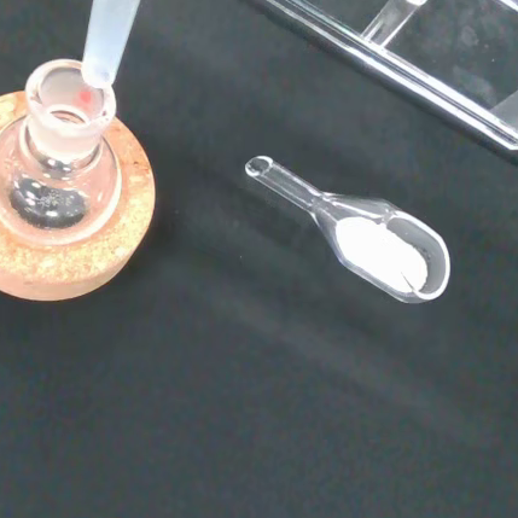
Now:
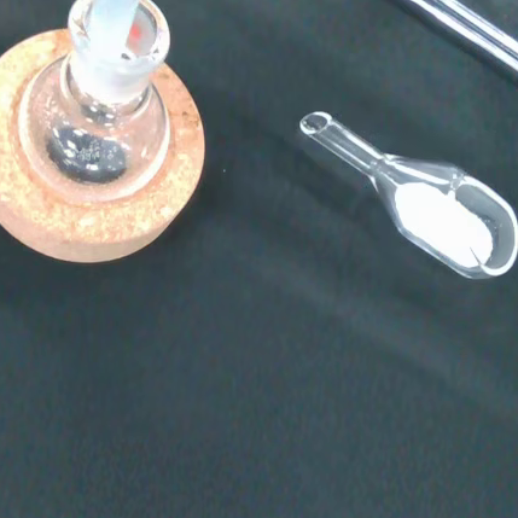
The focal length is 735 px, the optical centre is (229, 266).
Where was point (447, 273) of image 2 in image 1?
[385, 298]
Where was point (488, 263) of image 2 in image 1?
[423, 289]
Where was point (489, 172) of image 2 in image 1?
[422, 205]
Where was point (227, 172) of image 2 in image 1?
[180, 213]
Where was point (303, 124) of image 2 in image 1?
[248, 168]
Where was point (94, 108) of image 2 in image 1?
[52, 161]
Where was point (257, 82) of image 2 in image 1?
[206, 130]
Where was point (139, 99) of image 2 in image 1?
[91, 154]
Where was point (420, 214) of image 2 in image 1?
[361, 246]
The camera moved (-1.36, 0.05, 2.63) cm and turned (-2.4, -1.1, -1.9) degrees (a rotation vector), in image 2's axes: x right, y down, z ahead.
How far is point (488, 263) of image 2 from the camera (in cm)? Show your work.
Same point in image 1: (423, 289)
Lens distortion: small
With the camera's turn undone = (423, 289) rotated by (2.4, 1.1, 1.9) degrees = (438, 265)
Parallax in x = 438 - 488 = -50 px
Pixels from centre = 438 - 229 = 209 px
Depth = (focal length * move right - pixels from centre * move ahead) / parallax = (735 * (-1.36) - 209 * 2.63) / (-50) = (-999.6 - 549.67) / (-50) = -1549.27 / (-50) = 31.0 cm
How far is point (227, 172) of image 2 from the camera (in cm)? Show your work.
Same point in image 1: (180, 213)
Lens distortion: small
With the camera's turn undone = (180, 213) rotated by (2.4, 1.1, 1.9) degrees = (196, 181)
Parallax in x = 196 - 227 = -31 px
Pixels from centre = 196 - 229 = -33 px
Depth = (focal length * move right - pixels from centre * move ahead) / parallax = (735 * (-1.36) - (-33) * 2.63) / (-31) = (-999.6 - (-86.79)) / (-31) = -912.81 / (-31) = 29.4 cm
